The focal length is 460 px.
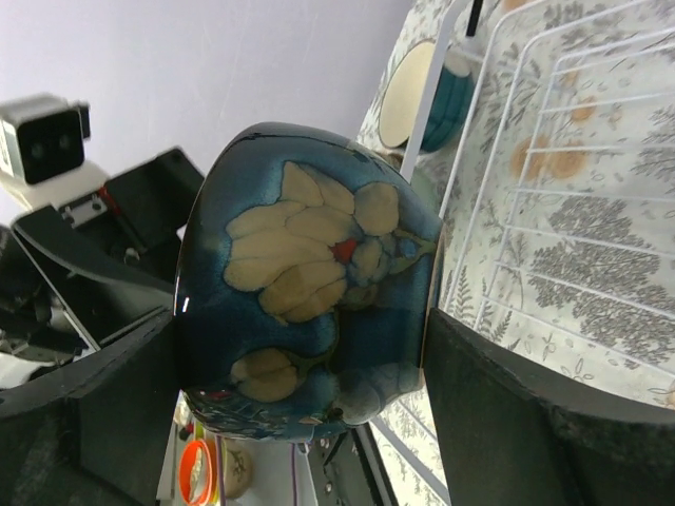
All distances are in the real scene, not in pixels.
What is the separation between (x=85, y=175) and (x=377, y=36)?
580 mm

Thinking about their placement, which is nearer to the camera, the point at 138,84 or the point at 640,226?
the point at 640,226

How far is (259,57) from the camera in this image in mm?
695

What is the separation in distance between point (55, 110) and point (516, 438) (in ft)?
0.90

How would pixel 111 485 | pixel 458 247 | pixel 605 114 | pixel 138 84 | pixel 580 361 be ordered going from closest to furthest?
pixel 111 485 → pixel 580 361 → pixel 605 114 → pixel 458 247 → pixel 138 84

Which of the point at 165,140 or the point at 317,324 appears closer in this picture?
the point at 317,324

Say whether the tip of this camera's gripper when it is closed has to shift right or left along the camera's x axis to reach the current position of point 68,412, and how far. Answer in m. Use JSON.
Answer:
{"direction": "left", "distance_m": 0.031}

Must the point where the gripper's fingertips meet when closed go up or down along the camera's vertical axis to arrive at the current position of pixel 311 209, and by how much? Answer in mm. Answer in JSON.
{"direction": "up", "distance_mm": 32}

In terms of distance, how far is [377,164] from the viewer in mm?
142

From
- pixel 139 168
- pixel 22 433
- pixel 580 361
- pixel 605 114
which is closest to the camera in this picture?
pixel 22 433

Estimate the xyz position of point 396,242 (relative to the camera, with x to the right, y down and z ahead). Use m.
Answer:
(0.017, -0.003, 0.134)

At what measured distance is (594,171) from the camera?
1.105 feet

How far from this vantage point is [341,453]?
0.57 metres

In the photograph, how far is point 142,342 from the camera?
0.342 feet

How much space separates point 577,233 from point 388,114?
0.848 ft

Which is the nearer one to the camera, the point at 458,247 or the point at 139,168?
the point at 139,168

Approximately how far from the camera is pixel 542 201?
373 mm

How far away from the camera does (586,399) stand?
75 mm

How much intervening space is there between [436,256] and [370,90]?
2.237 ft

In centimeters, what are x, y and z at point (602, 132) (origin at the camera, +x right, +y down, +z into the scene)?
(18.8, -8.6, 33.7)

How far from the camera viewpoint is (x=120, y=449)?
88 mm

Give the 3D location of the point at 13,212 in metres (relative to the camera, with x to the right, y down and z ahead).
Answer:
(-0.538, -0.068, 0.717)

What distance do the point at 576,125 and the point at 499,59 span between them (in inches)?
5.50

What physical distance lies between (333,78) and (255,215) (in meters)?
0.67

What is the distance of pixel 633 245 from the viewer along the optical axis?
0.30 metres

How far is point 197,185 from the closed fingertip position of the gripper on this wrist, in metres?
0.18

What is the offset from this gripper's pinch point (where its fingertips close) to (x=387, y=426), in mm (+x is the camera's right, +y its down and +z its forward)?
(65, 169, 349)
